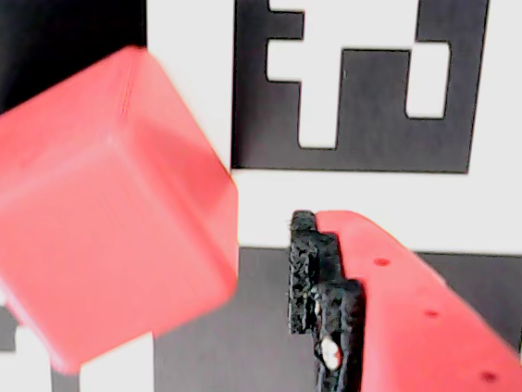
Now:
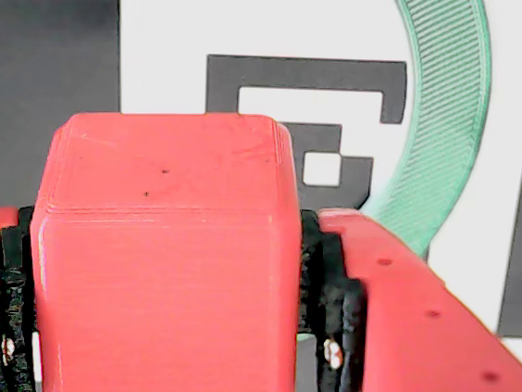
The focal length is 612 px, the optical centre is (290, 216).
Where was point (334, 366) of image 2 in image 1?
moved
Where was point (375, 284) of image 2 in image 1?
moved
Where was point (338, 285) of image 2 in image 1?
on the gripper
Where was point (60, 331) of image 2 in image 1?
out of view
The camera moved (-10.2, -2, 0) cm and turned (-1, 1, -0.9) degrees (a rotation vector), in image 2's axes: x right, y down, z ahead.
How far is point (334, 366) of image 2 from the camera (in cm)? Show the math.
Match in image 1: it moved, so can't triangulate
Depth ≈ 10.1 cm
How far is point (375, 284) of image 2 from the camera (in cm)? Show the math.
Match in image 1: it moved, so can't triangulate
Depth ≈ 10.1 cm
